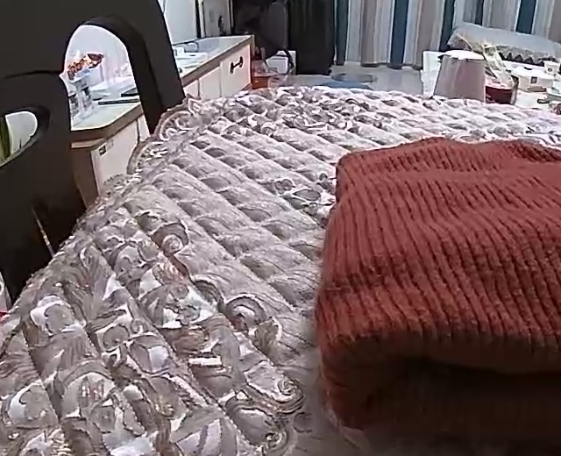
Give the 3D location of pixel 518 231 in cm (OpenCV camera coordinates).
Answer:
(8.2, -0.1, 17.7)

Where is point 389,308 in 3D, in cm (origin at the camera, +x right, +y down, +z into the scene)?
(3.3, 2.4, 16.1)

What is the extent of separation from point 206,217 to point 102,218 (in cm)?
7.1

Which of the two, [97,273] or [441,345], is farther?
[97,273]

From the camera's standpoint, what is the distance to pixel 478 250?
0.173 metres

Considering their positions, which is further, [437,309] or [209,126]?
[209,126]

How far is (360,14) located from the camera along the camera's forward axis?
396.8cm

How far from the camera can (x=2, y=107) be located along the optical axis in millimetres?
344

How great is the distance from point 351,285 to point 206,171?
24.6cm

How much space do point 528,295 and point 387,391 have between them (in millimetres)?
55

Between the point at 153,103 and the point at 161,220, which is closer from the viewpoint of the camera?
the point at 161,220

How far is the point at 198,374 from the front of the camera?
0.712 feet

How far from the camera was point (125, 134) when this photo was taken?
1722 millimetres

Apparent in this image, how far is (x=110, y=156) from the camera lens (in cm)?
165.1

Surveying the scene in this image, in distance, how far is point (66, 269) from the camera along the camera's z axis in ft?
0.979

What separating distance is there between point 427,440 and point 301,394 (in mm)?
52

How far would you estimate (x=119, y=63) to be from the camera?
2.252 metres

